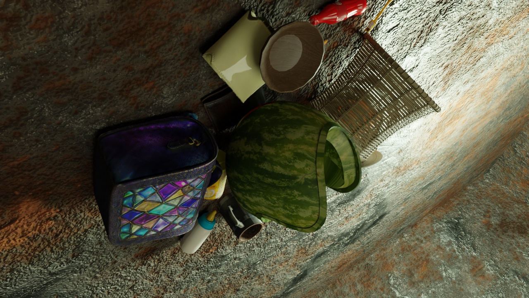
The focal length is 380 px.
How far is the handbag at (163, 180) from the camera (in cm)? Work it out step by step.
Edge pixels: (155, 119), (155, 240)
True size ≈ 21.8 cm
Apparent size = 240 - 119 = 121 px
Distance = focal length * true size / apparent size = 380 * 21.8 / 121 = 68.5 cm
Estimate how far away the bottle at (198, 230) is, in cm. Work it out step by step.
Edge pixels: (216, 210), (183, 252)
True size ≈ 13.6 cm
Apparent size = sqrt((216 - 183)^2 + (252 - 210)^2) = 53 px
Distance = focal length * true size / apparent size = 380 * 13.6 / 53 = 97.5 cm
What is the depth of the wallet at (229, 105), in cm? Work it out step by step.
Edge pixels: (207, 115), (263, 87)
True size ≈ 12.1 cm
Apparent size = sqrt((263 - 207)^2 + (115 - 87)^2) = 63 px
Distance = focal length * true size / apparent size = 380 * 12.1 / 63 = 73.0 cm
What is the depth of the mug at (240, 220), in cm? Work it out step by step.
Edge pixels: (224, 196), (254, 236)
True size ≈ 12.9 cm
Apparent size = sqrt((254 - 224)^2 + (236 - 196)^2) = 50 px
Distance = focal length * true size / apparent size = 380 * 12.9 / 50 = 98.0 cm
